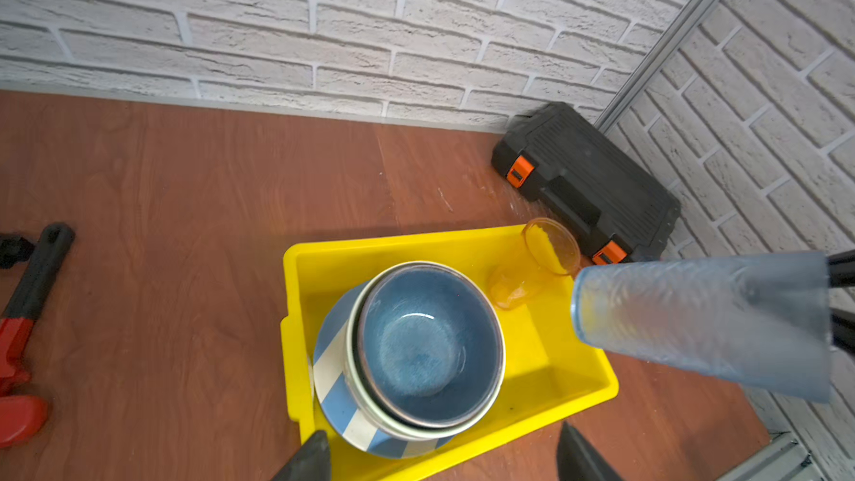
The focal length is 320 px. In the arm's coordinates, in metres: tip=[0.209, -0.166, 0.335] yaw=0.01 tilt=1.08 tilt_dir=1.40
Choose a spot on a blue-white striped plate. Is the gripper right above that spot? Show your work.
Blue-white striped plate: at (362, 434)
Going straight down, the gripper lands at: (347, 475)
Offset right in the image ≈ 0.000 m
Offset up in the image ≈ 0.027 m
Image right, in the arm's axes = (cos(yaw), sin(yaw)) = (cos(0.01), sin(0.01)) = (1.000, 0.010)
Image up, in the arm's axes = (-sin(yaw), cos(yaw)) = (-0.010, 1.000)
Move = offset right · image right + offset up · image up = 0.000 · (1.000, 0.010) + 0.027 · (-0.010, 1.000) = (0.000, 0.027) m
Goal = tip + move = (0.209, -0.166) + (0.000, 0.027) = (0.209, -0.139) m
Distance to move = √(0.000² + 0.027²) = 0.027 m
Lined up (within 0.02 m)? 0.027 ≥ 0.02, so no
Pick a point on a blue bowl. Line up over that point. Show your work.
Blue bowl: at (429, 343)
Going straight down, the gripper lands at: (347, 475)
Offset right in the image ≈ 0.060 m
Offset up in the image ≈ 0.110 m
Image right, in the arm's axes = (cos(yaw), sin(yaw)) = (cos(0.01), sin(0.01)) = (1.000, 0.010)
Image up, in the arm's axes = (-sin(yaw), cos(yaw)) = (-0.010, 1.000)
Move = offset right · image right + offset up · image up = 0.060 · (1.000, 0.010) + 0.110 · (-0.010, 1.000) = (0.059, 0.111) m
Goal = tip + move = (0.209, -0.166) + (0.059, 0.111) = (0.268, -0.055) m
Distance to move = √(0.059² + 0.111²) = 0.126 m
Lined up before moving (within 0.02 m)? 0.126 ≥ 0.02, so no
